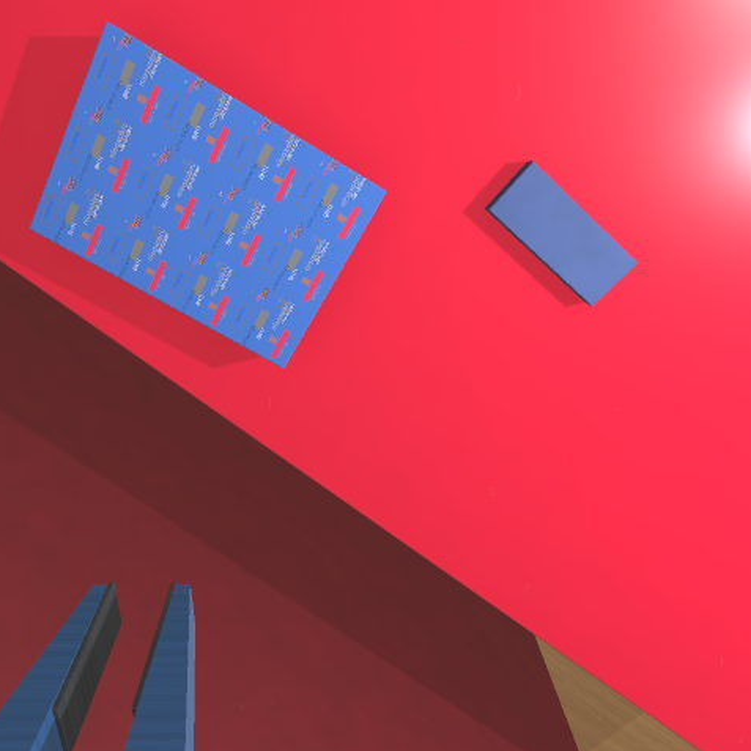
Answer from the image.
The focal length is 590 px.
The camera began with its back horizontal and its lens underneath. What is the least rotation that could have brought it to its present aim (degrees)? Roughly 20 degrees.
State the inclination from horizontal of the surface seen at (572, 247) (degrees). Roughly 0 degrees.
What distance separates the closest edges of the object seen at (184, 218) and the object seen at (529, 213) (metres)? Roughly 0.082 m.
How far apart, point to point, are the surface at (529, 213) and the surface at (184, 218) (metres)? Roughly 0.263 m.
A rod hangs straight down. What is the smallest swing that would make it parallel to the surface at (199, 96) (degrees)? Roughly 90 degrees.
